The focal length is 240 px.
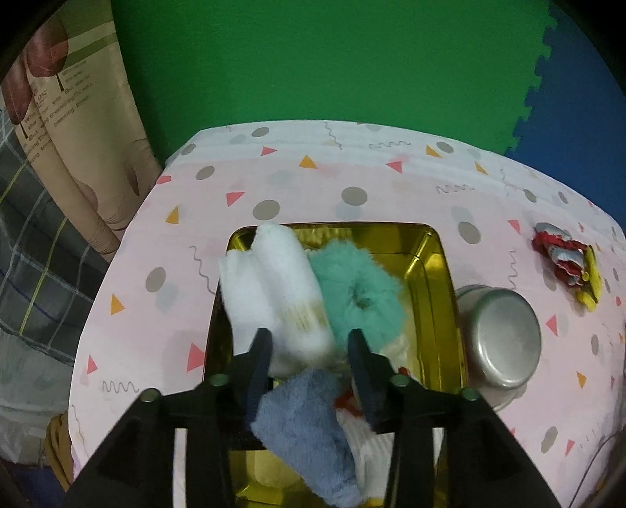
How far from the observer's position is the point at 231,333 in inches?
6.87

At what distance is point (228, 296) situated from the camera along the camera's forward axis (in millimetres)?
144

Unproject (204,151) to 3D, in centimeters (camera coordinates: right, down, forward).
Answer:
(-17.9, -20.5, 35.1)

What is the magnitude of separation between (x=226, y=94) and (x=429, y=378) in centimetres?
52.1

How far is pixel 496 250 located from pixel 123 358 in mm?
437

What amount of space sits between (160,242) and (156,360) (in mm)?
147

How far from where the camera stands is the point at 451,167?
0.933ft

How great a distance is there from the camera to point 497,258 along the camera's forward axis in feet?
0.692

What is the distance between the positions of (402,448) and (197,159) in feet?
1.404

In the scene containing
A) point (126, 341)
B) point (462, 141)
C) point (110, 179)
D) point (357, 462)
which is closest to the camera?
point (357, 462)

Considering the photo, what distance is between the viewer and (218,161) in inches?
12.92

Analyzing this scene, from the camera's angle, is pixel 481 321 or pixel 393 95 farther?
pixel 393 95

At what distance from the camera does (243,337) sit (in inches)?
5.35

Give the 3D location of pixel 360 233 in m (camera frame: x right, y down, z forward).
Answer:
(0.044, -0.030, 0.195)

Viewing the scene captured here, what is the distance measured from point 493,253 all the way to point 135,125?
63.1cm

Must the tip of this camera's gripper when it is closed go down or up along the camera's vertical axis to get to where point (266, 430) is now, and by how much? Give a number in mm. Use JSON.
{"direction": "down", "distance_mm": 58}

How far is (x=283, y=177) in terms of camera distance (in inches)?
11.50

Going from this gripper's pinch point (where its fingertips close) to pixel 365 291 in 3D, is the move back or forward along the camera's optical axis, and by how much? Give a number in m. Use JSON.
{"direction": "forward", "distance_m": 0.026}

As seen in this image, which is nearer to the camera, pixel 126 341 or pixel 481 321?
pixel 481 321

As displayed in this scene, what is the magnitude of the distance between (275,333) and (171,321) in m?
0.142

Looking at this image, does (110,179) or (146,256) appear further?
(110,179)

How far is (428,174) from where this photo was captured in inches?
10.96

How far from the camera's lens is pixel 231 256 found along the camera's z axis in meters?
0.152

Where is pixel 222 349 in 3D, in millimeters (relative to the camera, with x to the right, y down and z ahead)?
(-63, 59, 161)

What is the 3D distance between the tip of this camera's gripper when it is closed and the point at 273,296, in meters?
0.028

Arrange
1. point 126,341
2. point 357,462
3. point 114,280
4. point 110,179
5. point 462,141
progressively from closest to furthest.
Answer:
point 357,462 → point 126,341 → point 114,280 → point 110,179 → point 462,141

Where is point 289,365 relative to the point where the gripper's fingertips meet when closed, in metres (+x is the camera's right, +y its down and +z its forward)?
(-0.011, 0.021, 0.001)
